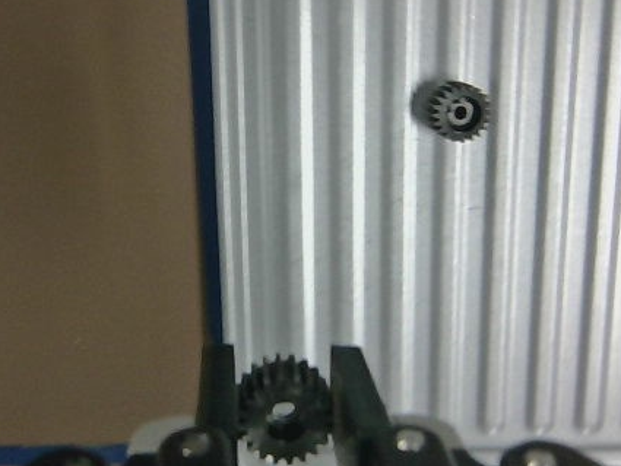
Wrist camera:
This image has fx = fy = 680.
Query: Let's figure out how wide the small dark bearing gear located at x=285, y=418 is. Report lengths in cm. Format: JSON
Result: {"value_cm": 1.8}
